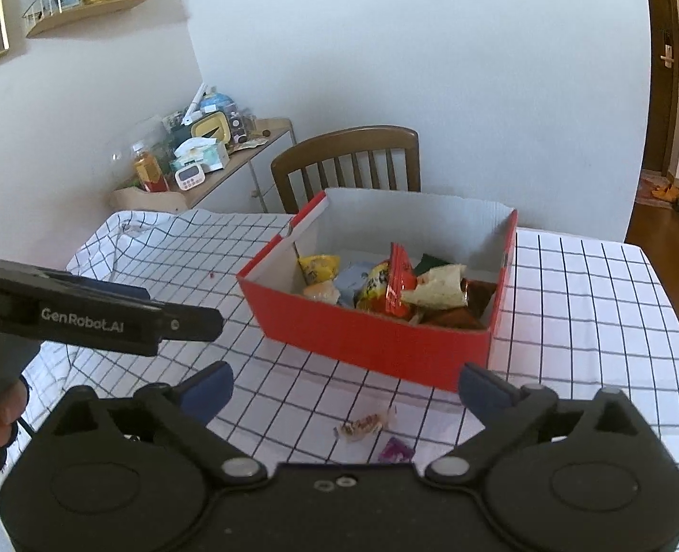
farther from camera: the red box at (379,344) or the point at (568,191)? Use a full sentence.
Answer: Of the red box at (379,344) and the point at (568,191), the more distant from the viewpoint is the point at (568,191).
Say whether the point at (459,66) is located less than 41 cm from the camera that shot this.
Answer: No
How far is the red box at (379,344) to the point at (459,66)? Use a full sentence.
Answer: distance from the red box at (379,344) to the point at (459,66) is roughly 95.9 cm
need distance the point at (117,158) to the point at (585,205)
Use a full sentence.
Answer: distance from the point at (117,158) to the point at (585,205) is roughly 150.7 cm
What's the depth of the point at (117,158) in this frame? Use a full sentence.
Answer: Seen from the camera, the point at (117,158) lies at a depth of 81.5 cm.
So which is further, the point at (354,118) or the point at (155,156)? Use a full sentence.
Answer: Between the point at (354,118) and the point at (155,156), the greater distance from the camera belongs to the point at (354,118).
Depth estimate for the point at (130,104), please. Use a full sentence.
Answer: Seen from the camera, the point at (130,104) lies at a depth of 89.5 cm.
